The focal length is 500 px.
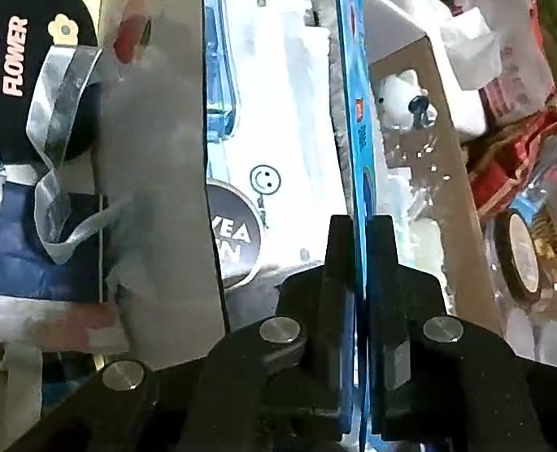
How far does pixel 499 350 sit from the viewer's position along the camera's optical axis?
78 millimetres

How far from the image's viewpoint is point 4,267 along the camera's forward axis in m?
0.21

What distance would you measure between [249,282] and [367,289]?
0.482 feet

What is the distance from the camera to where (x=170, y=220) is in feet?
0.68

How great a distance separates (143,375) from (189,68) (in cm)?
15.6

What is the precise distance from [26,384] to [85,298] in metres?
0.06

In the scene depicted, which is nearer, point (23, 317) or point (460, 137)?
point (23, 317)

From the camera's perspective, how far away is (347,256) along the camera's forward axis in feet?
0.36

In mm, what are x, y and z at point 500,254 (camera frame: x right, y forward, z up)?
(193, 417, -32)

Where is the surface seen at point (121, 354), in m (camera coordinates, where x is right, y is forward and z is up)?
(-0.074, 0.225, -0.063)

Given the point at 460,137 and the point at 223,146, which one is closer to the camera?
the point at 223,146

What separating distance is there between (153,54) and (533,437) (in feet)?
0.74

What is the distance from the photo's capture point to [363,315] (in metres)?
0.10

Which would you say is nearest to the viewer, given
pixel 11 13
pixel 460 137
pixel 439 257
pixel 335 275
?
pixel 335 275

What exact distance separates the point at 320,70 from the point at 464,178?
15.1cm

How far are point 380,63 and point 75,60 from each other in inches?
11.35

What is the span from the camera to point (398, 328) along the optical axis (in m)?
0.09

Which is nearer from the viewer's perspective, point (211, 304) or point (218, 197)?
point (211, 304)

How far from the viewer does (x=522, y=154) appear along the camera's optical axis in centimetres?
45.8

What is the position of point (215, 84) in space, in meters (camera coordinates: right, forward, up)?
(-0.033, 0.245, 0.070)

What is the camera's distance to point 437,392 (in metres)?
0.08

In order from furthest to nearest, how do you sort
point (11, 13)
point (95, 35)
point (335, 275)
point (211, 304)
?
point (95, 35), point (11, 13), point (211, 304), point (335, 275)

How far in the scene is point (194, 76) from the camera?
0.20 meters
